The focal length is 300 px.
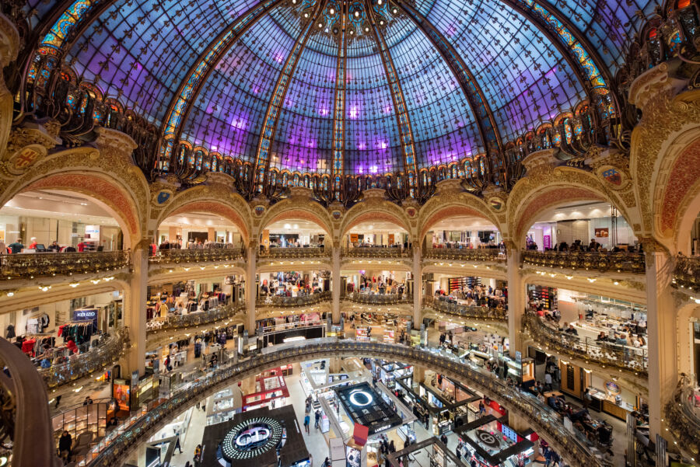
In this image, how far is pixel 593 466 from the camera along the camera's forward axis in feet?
41.9

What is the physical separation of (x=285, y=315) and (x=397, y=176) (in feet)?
56.0

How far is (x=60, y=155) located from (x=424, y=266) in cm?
2595

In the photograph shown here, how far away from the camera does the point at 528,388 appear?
20.0 meters

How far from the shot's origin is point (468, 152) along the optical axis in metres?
25.1

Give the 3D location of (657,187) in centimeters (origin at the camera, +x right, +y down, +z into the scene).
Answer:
(1290, -192, 1253)

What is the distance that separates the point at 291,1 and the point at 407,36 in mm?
8550

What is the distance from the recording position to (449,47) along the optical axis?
68.3ft

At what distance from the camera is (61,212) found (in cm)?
1767

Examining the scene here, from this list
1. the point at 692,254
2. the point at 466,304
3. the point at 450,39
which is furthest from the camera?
the point at 466,304

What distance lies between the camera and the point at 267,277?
37156mm

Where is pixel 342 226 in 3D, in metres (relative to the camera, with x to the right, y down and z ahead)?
(-0.73, -0.69, 29.52)

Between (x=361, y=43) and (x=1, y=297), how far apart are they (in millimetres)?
25805

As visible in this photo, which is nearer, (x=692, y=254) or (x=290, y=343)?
(x=692, y=254)

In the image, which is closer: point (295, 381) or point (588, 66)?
point (588, 66)

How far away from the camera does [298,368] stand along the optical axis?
30797mm

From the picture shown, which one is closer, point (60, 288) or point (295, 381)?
point (60, 288)

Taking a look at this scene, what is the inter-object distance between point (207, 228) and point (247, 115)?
13.1 m

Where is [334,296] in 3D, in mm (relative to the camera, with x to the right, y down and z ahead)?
(-1588, 6274, 29750)

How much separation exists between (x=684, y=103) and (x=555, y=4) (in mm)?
9826

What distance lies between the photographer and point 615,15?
1326 centimetres

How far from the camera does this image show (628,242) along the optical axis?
70.2 ft

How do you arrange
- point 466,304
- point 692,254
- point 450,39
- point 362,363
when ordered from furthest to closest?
point 362,363, point 466,304, point 450,39, point 692,254
